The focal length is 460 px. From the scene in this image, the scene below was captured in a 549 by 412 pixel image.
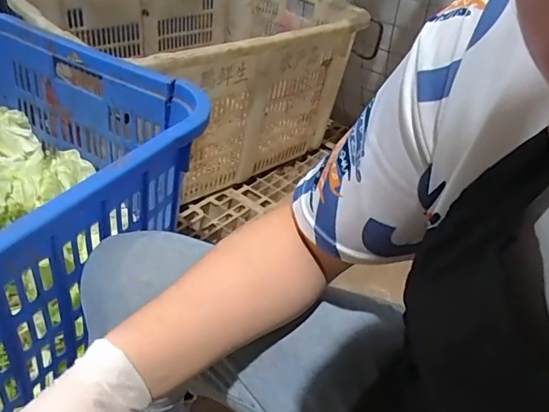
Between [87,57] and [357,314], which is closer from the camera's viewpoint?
[357,314]

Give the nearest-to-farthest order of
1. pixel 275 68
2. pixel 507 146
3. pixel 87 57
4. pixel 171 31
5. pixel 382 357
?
1. pixel 507 146
2. pixel 382 357
3. pixel 87 57
4. pixel 275 68
5. pixel 171 31

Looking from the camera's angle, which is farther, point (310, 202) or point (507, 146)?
point (310, 202)

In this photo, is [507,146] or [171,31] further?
[171,31]

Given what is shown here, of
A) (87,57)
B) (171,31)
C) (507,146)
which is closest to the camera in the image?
(507,146)

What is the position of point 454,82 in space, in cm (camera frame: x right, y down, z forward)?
(9.4, -6.5, 24.8)

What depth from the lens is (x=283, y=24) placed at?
120.7 centimetres

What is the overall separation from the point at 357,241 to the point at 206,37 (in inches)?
42.37

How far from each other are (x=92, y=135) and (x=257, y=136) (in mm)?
415

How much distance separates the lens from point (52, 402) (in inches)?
10.04

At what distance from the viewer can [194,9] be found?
1.196m

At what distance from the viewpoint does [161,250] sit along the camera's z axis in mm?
411

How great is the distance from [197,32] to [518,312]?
3.903 feet

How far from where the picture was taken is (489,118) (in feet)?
0.783

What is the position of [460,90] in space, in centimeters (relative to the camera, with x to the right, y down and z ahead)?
(9.7, -6.1, 24.6)

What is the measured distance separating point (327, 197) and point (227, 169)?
701 mm

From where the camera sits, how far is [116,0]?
102.2cm

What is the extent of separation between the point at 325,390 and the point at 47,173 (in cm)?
51.7

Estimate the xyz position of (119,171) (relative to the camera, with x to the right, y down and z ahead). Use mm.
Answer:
(-147, -33, 422)

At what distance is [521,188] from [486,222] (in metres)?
0.023

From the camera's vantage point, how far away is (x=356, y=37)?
1.032 meters

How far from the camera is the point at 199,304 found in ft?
1.076

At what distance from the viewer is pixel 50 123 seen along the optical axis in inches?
28.38
